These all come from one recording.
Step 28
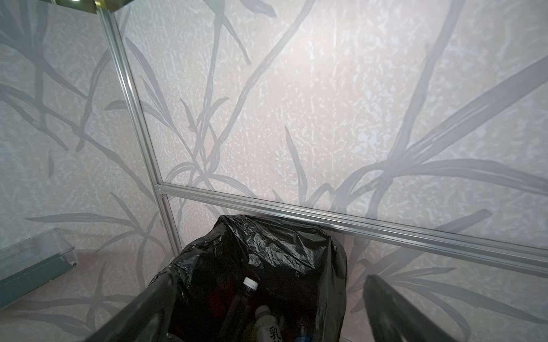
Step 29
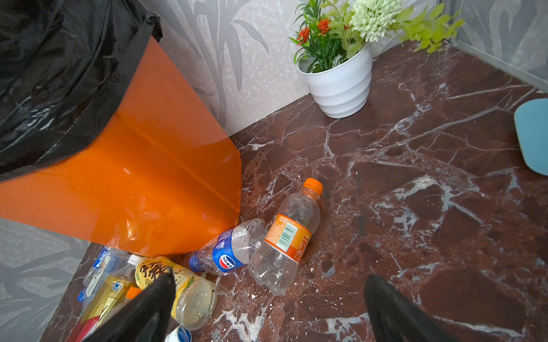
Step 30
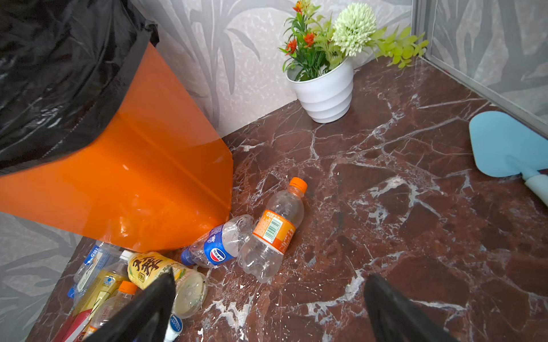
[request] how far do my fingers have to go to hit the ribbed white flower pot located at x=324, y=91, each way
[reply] Right by 11.3 centimetres; up by 5.2 centimetres; forward by 32.4 centimetres.
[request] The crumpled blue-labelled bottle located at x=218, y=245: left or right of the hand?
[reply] Left.
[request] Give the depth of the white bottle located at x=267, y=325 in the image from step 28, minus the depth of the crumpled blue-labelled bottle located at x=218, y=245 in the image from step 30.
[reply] 12.0 centimetres.
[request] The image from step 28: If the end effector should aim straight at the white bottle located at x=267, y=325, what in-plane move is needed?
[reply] Right by 0.4 centimetres; down by 40.9 centimetres.
